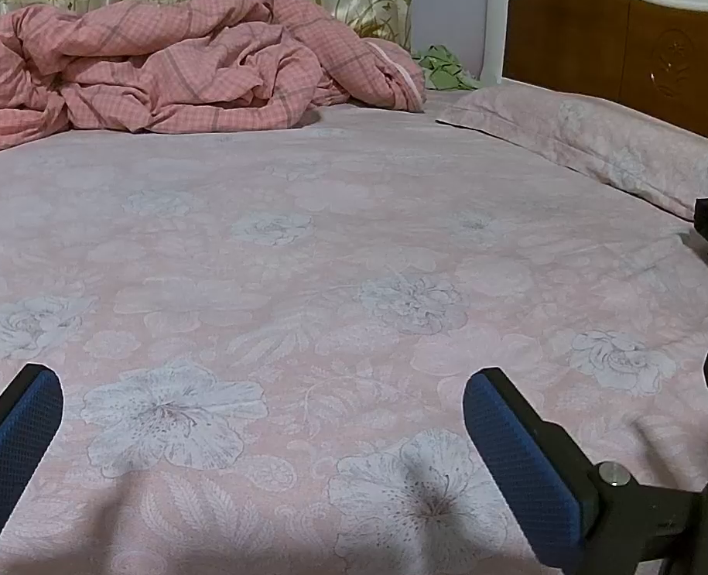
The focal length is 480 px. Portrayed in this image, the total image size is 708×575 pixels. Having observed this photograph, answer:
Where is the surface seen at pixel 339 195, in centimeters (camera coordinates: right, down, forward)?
(-1.4, -9.4, 48.1)

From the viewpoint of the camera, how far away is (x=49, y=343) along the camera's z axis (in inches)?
8.76

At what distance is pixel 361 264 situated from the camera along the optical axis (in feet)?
1.157

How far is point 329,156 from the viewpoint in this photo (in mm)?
586

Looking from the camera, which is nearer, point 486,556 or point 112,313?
point 486,556

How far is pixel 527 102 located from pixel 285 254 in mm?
639

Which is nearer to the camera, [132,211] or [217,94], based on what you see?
[132,211]

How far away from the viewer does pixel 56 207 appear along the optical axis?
1.249ft

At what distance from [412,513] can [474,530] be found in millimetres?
26

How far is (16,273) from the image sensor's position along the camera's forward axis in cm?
27.7

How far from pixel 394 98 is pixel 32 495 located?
929 millimetres

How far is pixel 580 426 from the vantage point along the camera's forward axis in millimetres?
212

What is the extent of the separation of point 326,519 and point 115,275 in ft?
0.742

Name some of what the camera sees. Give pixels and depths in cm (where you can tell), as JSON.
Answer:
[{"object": "headboard", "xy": [686, 55]}, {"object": "bed", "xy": [183, 256], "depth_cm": 33.5}]

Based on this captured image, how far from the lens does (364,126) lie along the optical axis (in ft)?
2.530

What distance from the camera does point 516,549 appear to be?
154 mm

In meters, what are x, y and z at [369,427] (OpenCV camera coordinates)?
(0.009, 0.063, 0.210)

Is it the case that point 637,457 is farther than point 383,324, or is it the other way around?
point 383,324
